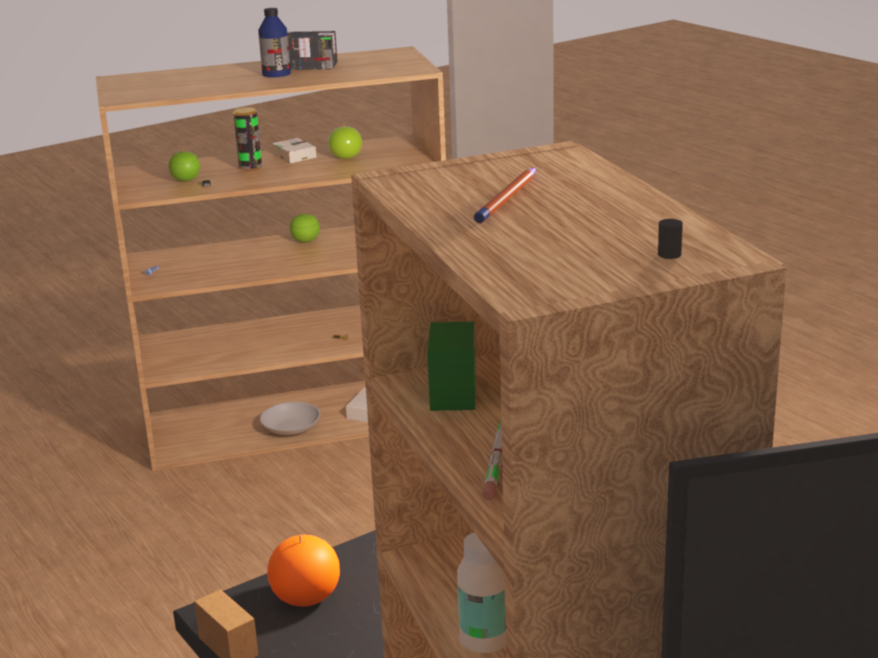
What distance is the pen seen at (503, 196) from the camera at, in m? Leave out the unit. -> 1.03
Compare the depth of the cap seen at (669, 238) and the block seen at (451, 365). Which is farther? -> block
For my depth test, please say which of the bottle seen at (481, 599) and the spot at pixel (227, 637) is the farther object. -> spot at pixel (227, 637)
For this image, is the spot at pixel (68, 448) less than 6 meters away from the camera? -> Yes.
